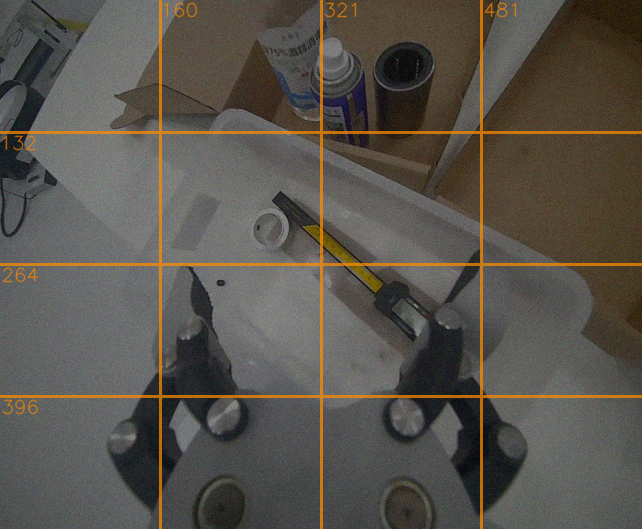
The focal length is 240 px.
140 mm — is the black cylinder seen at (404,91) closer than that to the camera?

No

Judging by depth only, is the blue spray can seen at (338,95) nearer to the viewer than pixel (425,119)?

Yes

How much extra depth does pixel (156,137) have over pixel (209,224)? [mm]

Around 101 mm

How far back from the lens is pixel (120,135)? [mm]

Around 375 mm

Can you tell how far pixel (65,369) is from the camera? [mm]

Around 354 mm

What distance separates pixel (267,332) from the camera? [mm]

Around 272 mm

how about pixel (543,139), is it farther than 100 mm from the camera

Yes

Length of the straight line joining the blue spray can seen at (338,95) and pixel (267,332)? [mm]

Around 242 mm

